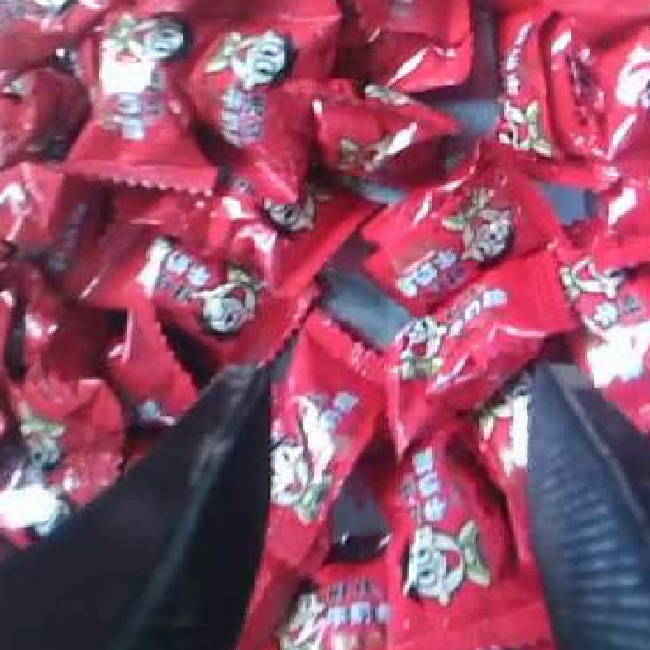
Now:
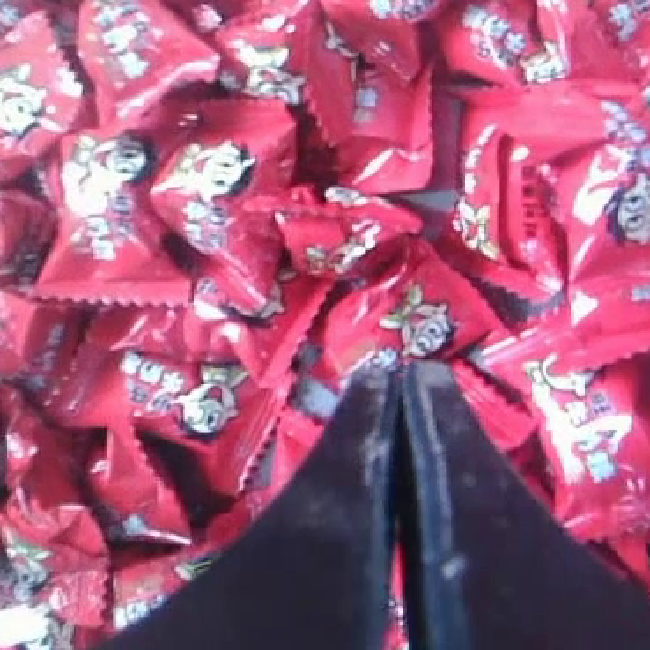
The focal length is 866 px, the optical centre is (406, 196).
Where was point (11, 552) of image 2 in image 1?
[26, 428]
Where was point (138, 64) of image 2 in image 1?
out of view
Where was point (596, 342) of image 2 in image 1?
[632, 242]
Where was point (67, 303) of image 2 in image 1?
[93, 181]
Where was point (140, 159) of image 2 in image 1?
[177, 39]
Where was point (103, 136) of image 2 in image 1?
[141, 14]
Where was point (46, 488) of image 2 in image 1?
[65, 363]
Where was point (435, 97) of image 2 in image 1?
out of view
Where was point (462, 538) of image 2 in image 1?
on the gripper
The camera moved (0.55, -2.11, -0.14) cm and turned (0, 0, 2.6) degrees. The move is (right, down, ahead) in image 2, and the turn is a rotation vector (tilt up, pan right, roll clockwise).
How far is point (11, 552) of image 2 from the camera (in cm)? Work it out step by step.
In image 1: (26, 428)
Lens distortion: small
With the camera's turn undone = (26, 428) rotated by (0, 0, -2.6) degrees = (37, 445)
Disparity in y = 445 - 552 = -107 px
Pixels from centre = 445 - 196 = 249 px
Depth = (focal length × move down - pixels from centre × move ahead) / disparity = (866 × (-2.11) - 249 × (-0.14)) / (-107) = (-1827.26 - (-34.86)) / (-107) = -1792.4 / (-107) = 16.8 cm
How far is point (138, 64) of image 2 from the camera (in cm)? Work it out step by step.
In image 1: out of view, so can't triangulate
Depth by eye ≈ 15.9 cm
